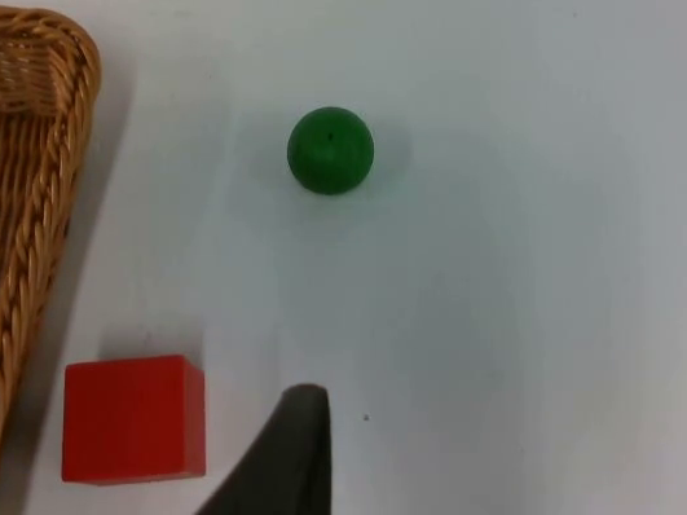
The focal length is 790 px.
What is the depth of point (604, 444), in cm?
37.0
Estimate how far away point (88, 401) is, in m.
0.327
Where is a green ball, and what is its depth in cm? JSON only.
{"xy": [330, 150], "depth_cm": 38.6}
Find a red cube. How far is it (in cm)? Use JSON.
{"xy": [135, 418], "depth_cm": 32.5}
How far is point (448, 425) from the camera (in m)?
0.372
